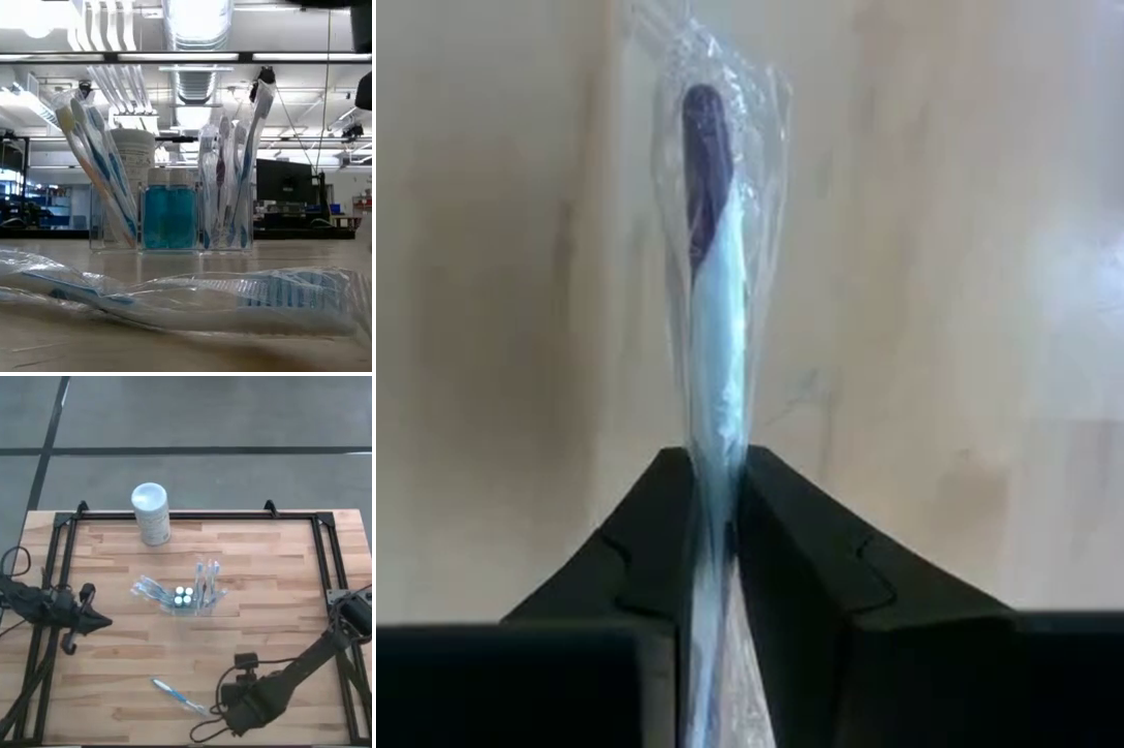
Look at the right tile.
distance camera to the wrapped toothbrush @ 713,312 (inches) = 4.7
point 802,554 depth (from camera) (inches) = 2.8
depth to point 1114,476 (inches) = 6.5
